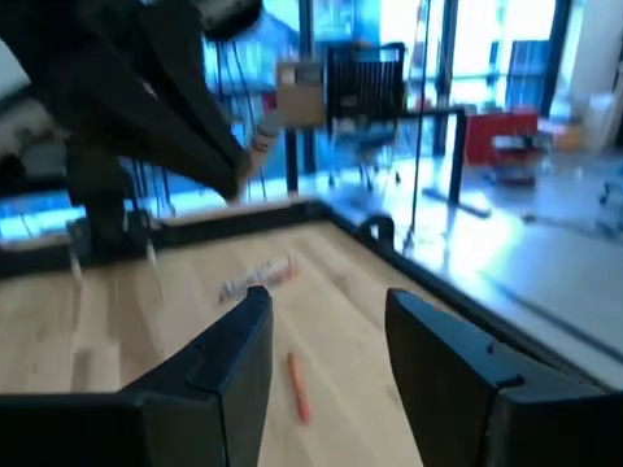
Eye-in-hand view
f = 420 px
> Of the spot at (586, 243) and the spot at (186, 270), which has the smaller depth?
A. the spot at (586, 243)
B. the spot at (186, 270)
B.
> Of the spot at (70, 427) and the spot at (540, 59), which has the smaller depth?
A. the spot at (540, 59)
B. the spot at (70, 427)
B.
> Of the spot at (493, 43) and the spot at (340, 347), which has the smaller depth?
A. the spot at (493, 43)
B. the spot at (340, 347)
B.
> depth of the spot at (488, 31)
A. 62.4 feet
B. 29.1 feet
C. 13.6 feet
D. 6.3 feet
C.
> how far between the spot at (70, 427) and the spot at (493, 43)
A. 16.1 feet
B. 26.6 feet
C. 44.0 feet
A.
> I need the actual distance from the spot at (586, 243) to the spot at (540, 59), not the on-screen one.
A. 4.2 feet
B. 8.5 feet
B.
